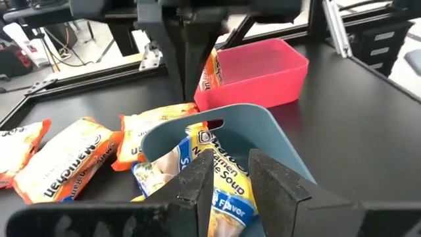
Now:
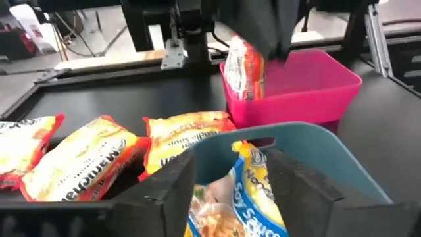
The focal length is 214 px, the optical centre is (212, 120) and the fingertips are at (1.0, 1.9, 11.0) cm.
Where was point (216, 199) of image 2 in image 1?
[161, 171]
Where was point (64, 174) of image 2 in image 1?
[49, 169]
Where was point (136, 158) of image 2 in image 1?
[113, 151]
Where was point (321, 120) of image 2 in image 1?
[278, 101]
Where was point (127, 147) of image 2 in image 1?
[102, 141]
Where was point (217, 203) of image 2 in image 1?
[162, 173]
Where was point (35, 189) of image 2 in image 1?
[26, 185]
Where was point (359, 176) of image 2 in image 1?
[287, 150]
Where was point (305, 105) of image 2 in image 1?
[259, 89]
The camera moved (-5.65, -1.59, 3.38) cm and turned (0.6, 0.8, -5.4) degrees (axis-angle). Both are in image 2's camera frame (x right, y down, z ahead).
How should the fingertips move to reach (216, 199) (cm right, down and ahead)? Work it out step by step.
Match in image 1: (161, 171)
Lens distortion: small
Corrected for the turn = (161, 171) rotated by (-0.6, -0.8, 5.4) degrees = (153, 168)
Shift in x = 153 − 216 = -63 px
Pixels from centre = 153 − 212 = -59 px
Depth = (focal length × move right − pixels from centre × move ahead) / shift = (214 × (-5.65) − (-59) × 3.38) / (-63) = (-1209.1 − (-199.42)) / (-63) = -1009.68 / (-63) = 16.0 cm
Right of the camera = (x − centre x) × depth / focal length = (216 − 212) × 16.0 / 214 = 0.3 cm
Down from the camera = (y − centre y) × depth / focal length = (199 − 120) × 16.0 / 214 = 5.9 cm
Offset = (right, down, depth) − fingertips = (0.3, 5.9, 16.0) − (1.0, 1.9, 11.0) = (-0.7, 4.0, 5.0) cm
Between the fingers? no
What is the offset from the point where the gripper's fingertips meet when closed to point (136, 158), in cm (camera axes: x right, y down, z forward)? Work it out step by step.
Match in image 1: (113, 151)
Lens distortion: small
Corrected for the turn = (113, 151) rotated by (-0.6, -0.8, 5.4) degrees = (107, 144)
Shift in x = 107 − 136 = -29 px
Pixels from centre = 107 − 212 = -105 px
Depth = (focal length × move right − pixels from centre × move ahead) / shift = (214 × (-5.65) − (-105) × 3.38) / (-29) = (-1209.1 − (-354.9)) / (-29) = -854.2 / (-29) = 29.5 cm
Right of the camera = (x − centre x) × depth / focal length = (136 − 212) × 29.5 / 214 = -10.5 cm
Down from the camera = (y − centre y) × depth / focal length = (158 − 120) × 29.5 / 214 = 5.2 cm
Offset = (right, down, depth) − fingertips = (-10.5, 5.2, 29.5) − (1.0, 1.9, 11.0) = (-11.5, 3.3, 18.5) cm
Between the fingers? no
